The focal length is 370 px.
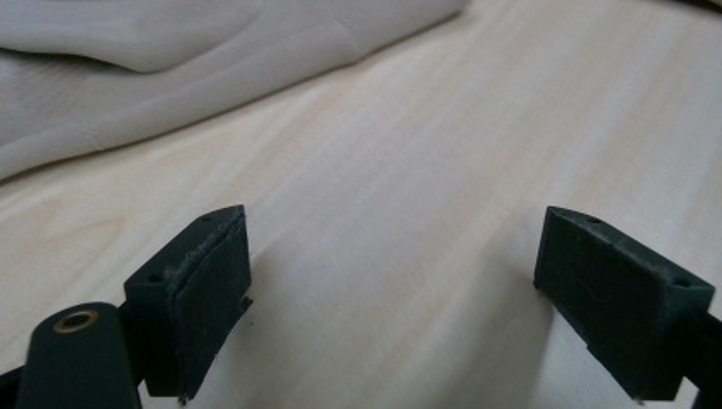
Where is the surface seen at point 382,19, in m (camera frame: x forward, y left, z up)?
(0.148, -0.008, 0.074)

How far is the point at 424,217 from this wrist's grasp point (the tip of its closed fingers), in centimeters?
1.1

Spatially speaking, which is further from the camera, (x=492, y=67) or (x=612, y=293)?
(x=492, y=67)

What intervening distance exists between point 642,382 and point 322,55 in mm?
134

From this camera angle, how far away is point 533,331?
100mm

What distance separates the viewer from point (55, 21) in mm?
156

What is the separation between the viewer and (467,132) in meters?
0.130

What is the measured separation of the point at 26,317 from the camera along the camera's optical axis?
3.98 inches

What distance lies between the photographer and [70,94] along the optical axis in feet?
0.439

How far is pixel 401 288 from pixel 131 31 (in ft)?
0.485

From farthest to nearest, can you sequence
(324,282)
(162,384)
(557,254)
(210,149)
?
1. (210,149)
2. (324,282)
3. (557,254)
4. (162,384)

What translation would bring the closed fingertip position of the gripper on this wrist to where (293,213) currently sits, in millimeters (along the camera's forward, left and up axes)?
(2, 31, 5)

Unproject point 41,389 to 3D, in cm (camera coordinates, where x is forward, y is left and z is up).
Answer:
(4.6, 4.0, -2.3)

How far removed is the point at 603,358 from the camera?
0.239 ft

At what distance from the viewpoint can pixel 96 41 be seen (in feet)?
0.466

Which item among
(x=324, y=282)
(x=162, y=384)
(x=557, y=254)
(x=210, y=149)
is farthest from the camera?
(x=210, y=149)

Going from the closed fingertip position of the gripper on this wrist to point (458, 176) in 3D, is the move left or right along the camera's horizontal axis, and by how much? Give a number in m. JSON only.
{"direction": "right", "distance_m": 0.023}

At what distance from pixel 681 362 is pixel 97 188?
6.06 inches

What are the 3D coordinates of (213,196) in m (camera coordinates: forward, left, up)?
(0.118, 0.047, 0.003)

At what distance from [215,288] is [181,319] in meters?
0.012

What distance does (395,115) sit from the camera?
13.4 cm

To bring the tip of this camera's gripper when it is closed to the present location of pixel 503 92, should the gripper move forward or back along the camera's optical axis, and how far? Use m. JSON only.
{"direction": "forward", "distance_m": 0.025}

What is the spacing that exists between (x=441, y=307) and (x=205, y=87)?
0.113m

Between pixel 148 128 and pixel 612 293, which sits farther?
pixel 148 128

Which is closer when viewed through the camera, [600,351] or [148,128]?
[600,351]

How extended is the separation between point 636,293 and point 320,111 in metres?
0.106

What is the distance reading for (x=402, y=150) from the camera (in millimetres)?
127
